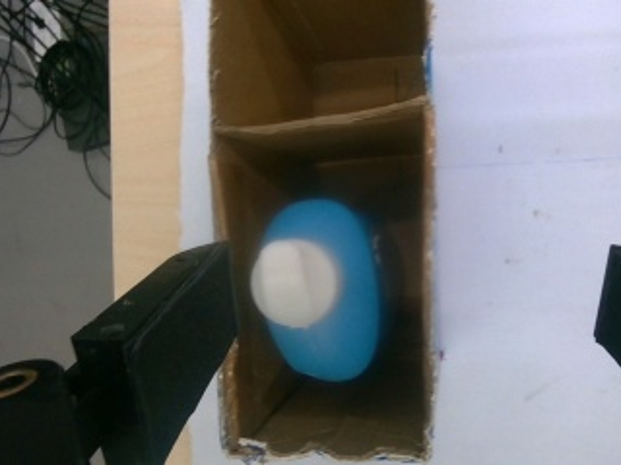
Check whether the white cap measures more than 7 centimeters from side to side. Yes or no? No.
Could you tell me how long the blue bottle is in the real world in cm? Around 7.7 centimeters.
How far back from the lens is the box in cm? Around 21.2 centimeters.
